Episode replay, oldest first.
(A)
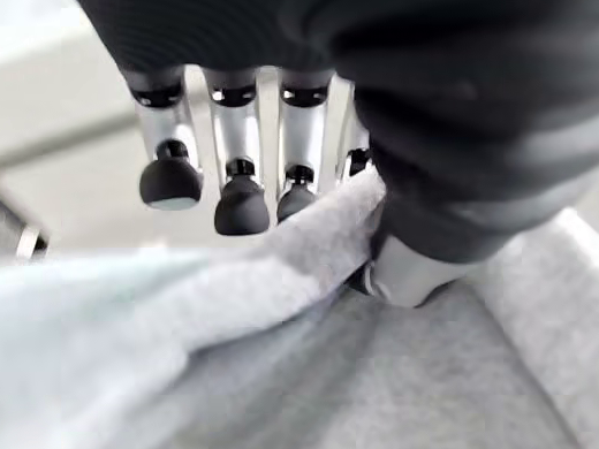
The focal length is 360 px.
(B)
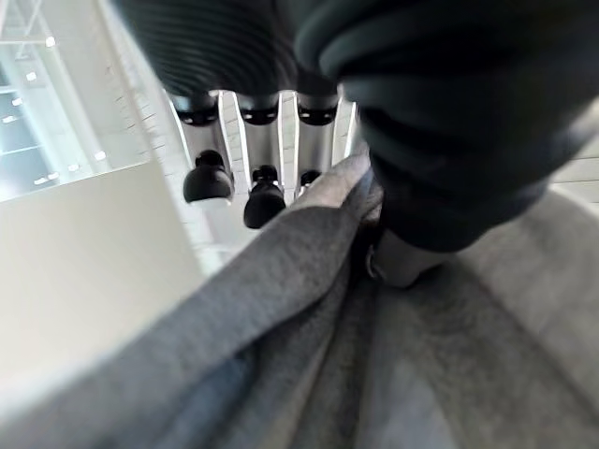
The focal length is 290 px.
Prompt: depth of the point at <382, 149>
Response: 62 mm

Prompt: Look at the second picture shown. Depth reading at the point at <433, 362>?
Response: 68 mm

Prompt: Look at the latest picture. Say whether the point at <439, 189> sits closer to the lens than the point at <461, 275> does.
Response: Yes

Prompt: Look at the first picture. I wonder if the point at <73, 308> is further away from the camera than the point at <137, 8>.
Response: Yes

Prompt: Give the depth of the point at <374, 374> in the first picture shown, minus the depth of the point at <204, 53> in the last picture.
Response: 29 mm

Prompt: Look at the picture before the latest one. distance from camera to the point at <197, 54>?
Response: 89 mm

